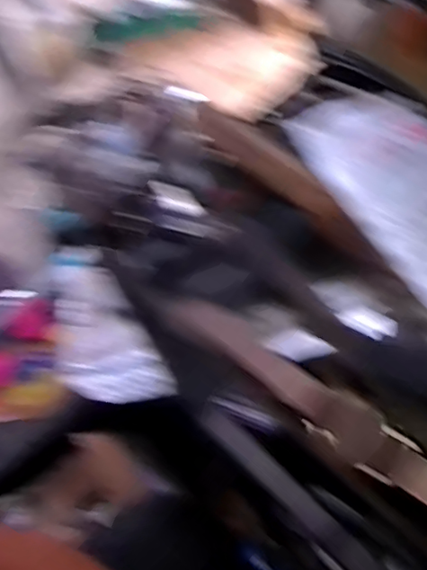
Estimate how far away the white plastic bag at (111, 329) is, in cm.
66.4
